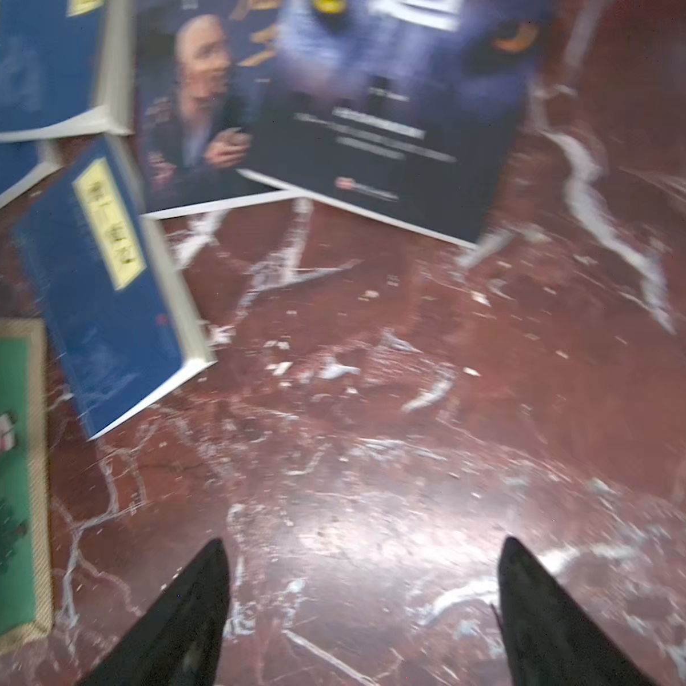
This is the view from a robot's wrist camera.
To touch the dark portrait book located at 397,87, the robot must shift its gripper 19 millimetres to the right, 108 millimetres up and 189 millimetres forward.
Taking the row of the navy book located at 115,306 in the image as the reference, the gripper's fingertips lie below it.
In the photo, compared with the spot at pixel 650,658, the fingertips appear higher.
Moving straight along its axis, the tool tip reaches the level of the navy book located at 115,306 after 206 millimetres.
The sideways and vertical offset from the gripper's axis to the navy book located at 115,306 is 186 millimetres to the left and 22 millimetres down.
